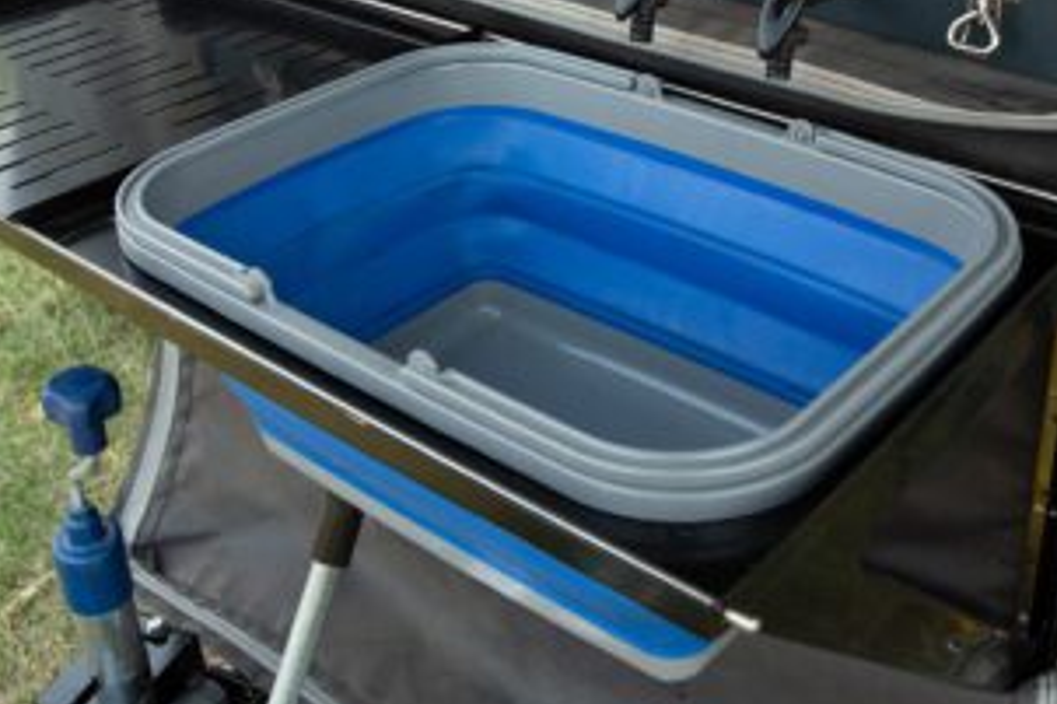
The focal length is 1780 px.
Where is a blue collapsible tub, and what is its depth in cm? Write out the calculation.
Location: (579, 271)
Edge pixels: (124, 194), (964, 327)
Apparent size = √((964 - 124)² + (327 - 194)²) = 850 px
Real size ≈ 50.3 cm
Depth = focal length · real size / apparent size = 1780 · 50.3 / 850 = 105.3 cm
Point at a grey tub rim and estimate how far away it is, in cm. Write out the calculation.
Location: (523, 422)
Edge pixels: (117, 211), (971, 323)
Apparent size = √((971 - 117)² + (323 - 211)²) = 861 px
Real size ≈ 40.9 cm
Depth = focal length · real size / apparent size = 1780 · 40.9 / 861 = 84.6 cm
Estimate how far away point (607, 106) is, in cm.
106.4
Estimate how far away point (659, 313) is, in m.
1.09
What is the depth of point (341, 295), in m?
1.07
